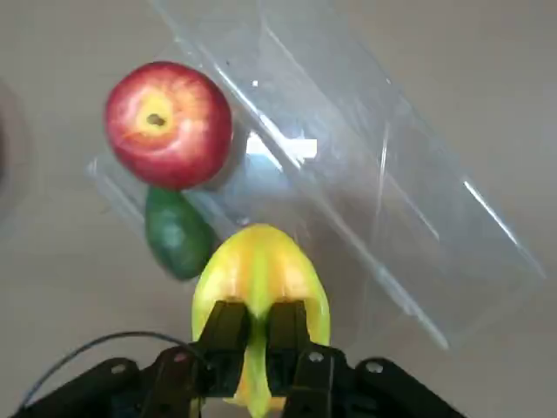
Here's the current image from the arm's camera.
**the depth at the platform at (410,200)? A rough figure will do.**
around 35 cm

**What distance separates the green fruit at (177,233) from the camera? A rough figure will do.**
around 28 cm

**From where this photo was taken, how far away is the apple at (168,124)? A rough figure will do.**
around 19 cm

**I'd like the distance from the camera to the star fruit at (262,279). A rough figure will do.**
around 15 cm

**Of pixel (167,239) and pixel (418,286), which has the smaller depth?**
pixel (167,239)

**Compute the depth of pixel (45,13) in camera coordinates. A rough figure will do.**
around 34 cm

